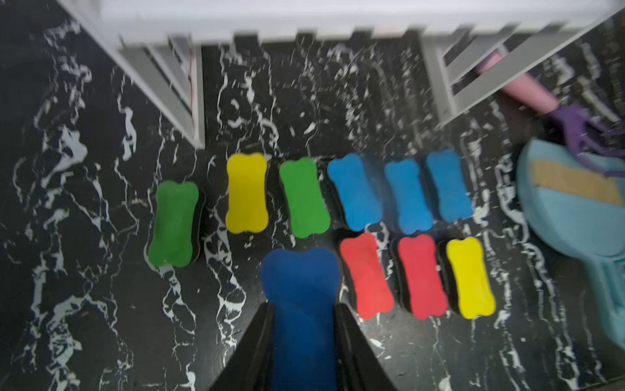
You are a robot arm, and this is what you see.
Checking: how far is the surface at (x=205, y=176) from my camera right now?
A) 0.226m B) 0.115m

A

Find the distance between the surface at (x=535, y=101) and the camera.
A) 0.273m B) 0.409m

A

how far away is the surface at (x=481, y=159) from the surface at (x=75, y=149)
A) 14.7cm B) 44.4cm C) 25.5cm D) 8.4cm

B

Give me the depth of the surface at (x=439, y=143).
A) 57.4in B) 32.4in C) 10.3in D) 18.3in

C

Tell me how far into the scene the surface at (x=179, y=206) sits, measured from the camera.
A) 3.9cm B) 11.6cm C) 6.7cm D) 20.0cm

D

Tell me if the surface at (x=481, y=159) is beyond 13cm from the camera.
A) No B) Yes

B

